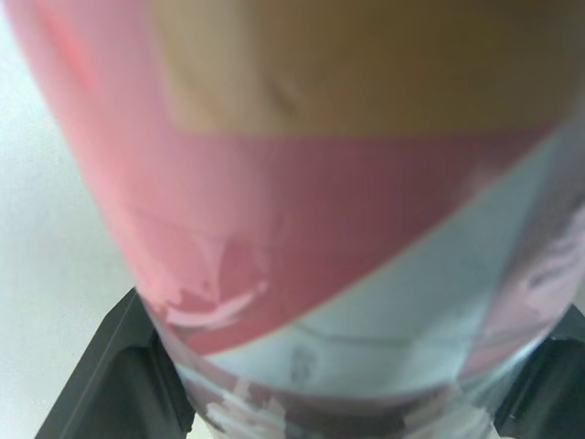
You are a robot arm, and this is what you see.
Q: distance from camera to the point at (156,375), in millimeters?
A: 64
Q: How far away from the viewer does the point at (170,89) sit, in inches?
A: 1.9
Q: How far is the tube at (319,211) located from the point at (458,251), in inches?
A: 0.9
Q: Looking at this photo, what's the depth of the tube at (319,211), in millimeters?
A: 50
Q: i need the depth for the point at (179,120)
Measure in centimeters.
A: 5.0
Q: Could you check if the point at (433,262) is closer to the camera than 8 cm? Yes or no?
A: Yes
